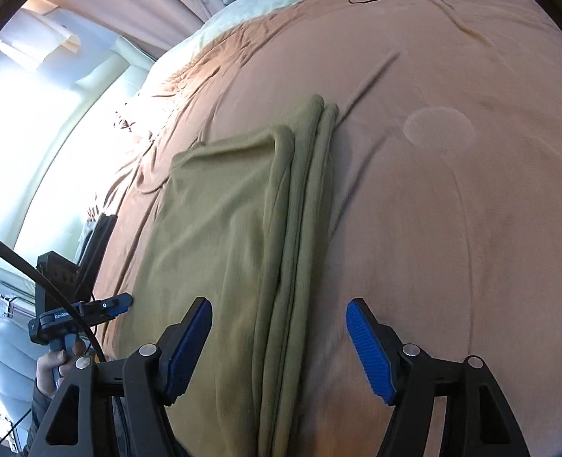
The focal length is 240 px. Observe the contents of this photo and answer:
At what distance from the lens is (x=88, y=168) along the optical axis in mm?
1007

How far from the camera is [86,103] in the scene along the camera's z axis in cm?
105.3

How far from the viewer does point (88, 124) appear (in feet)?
3.460

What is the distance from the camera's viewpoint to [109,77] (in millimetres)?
1199

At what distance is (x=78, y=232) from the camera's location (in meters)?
0.884

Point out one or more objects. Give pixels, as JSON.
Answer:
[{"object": "blown-out window", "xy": [18, 130]}]

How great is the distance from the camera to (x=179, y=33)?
3.696 feet

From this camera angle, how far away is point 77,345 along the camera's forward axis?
167 mm
